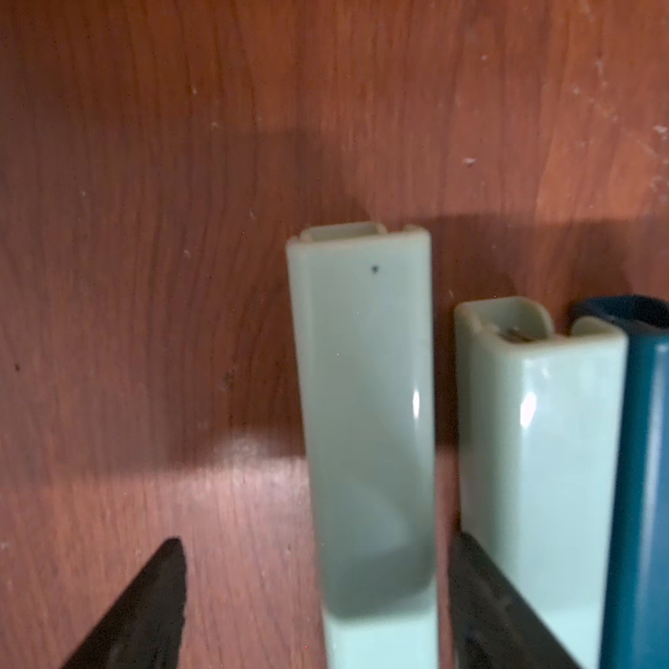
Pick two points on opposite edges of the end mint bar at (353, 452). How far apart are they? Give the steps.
Real span ≈ 2.7 cm
Edge pixels: (306, 454), (434, 451)
Span in pixels = √((434 - 306)² + (454 - 451)²) = 128 px
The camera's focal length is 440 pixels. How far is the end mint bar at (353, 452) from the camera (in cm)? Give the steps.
Depth = focal length × real span / span in pixels = 440 × 2.7 / 128 = 9.3 cm
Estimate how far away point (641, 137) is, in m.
0.117
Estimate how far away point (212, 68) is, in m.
0.106
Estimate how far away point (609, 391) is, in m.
0.091
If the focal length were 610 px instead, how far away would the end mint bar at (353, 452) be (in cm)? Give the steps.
Depth = focal length × real span / span in pixels = 610 × 2.7 / 128 = 12.9 cm
